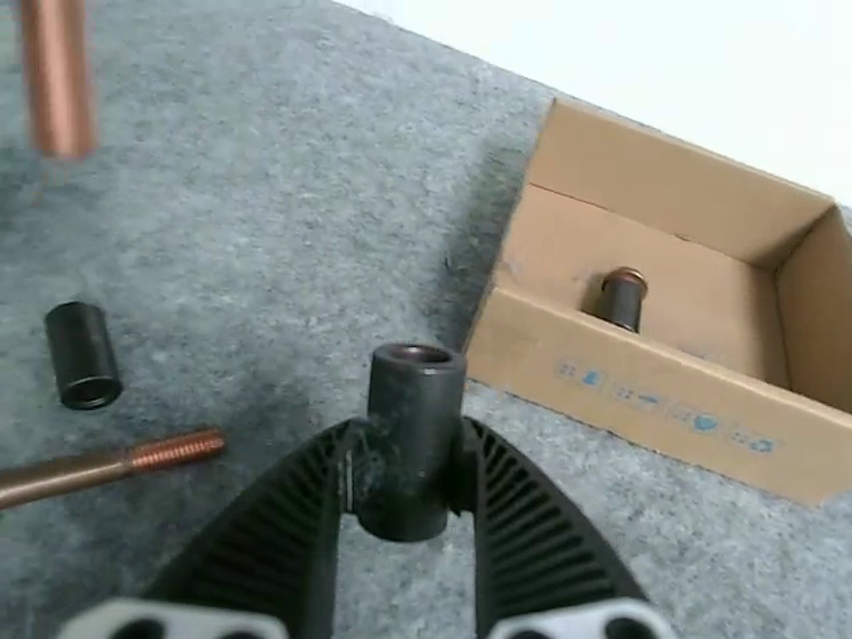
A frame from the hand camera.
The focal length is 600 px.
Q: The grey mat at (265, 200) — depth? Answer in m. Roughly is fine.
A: Roughly 0.28m
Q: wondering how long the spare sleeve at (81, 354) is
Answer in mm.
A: Roughly 38mm
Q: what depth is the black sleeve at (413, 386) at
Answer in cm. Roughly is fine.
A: Roughly 11cm
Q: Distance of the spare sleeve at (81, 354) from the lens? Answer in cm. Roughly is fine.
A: Roughly 19cm
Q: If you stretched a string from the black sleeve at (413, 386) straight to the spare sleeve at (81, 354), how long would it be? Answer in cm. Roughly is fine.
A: Roughly 14cm
